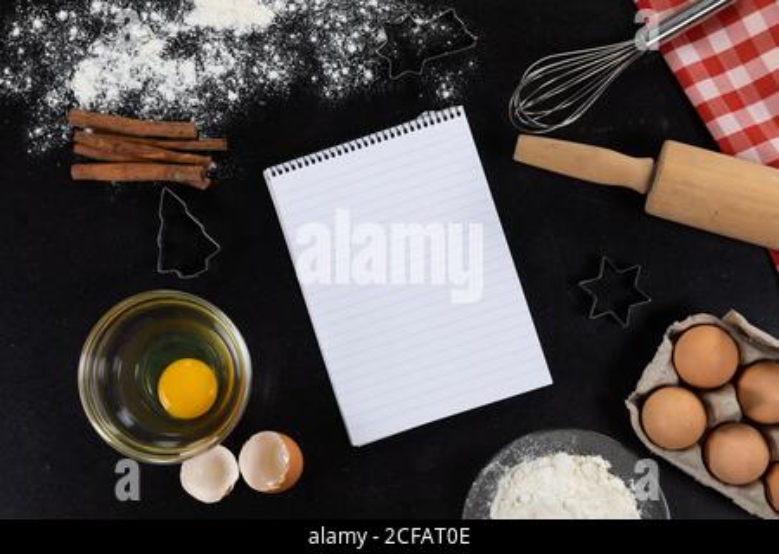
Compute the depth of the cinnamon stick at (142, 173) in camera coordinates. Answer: 0.953 m
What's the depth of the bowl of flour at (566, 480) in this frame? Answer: 0.899 m
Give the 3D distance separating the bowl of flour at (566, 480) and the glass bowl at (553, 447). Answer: 0.028 m
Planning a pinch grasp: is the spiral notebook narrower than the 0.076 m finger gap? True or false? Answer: False
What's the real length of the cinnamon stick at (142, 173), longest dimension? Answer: 0.101 m
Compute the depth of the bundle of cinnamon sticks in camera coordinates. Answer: 0.955 m
